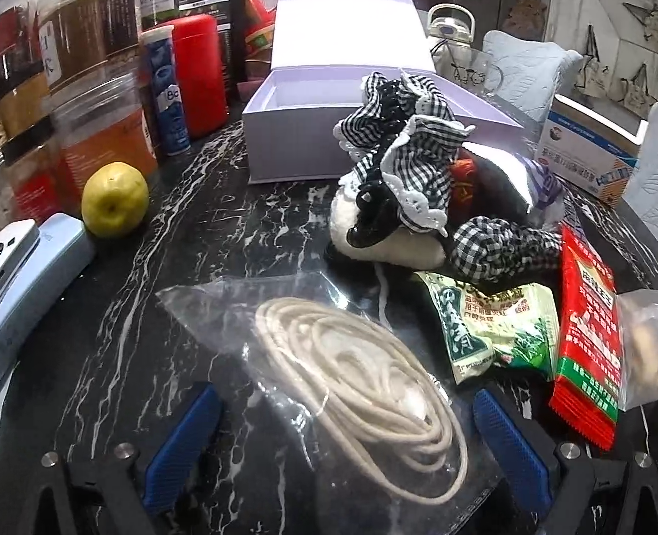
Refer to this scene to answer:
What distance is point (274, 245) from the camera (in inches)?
6.93

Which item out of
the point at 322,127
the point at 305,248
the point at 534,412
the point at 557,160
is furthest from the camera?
the point at 557,160

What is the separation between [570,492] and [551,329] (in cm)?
9.2

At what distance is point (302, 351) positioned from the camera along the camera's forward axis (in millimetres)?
117

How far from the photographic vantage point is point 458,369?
0.349 feet

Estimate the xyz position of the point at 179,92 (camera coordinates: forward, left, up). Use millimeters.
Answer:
(253, 155, 183)

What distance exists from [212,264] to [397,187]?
109 mm

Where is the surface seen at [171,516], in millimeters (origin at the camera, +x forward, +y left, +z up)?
(74, 61, -90)

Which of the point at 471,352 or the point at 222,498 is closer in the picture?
the point at 222,498

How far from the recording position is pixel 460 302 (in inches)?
5.05

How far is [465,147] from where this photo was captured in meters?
0.161

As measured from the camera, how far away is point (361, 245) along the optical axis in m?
0.134

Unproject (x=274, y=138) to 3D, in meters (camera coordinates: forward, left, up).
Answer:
(0.204, 0.039, 0.092)

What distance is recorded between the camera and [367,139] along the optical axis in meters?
0.167

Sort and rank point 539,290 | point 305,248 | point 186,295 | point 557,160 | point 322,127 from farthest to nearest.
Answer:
point 557,160 > point 322,127 > point 305,248 > point 186,295 > point 539,290

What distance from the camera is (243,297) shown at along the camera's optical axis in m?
0.149

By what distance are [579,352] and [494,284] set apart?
0.184 ft

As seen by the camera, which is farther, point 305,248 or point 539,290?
point 305,248

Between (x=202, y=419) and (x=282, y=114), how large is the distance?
0.187 metres

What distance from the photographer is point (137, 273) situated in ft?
0.536

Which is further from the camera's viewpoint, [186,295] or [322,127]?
[322,127]

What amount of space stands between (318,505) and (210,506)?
4.0 cm
